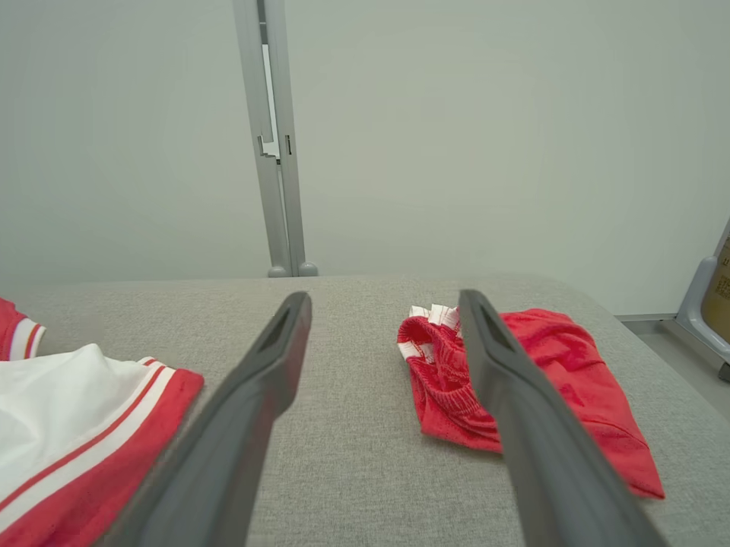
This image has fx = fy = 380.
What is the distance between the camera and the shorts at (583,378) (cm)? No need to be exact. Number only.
26
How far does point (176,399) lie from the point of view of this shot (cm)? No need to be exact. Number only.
25
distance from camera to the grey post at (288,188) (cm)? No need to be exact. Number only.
66
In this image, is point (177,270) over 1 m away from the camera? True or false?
false
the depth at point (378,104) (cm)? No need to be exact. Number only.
60
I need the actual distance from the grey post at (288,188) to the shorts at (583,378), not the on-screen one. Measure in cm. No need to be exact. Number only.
54
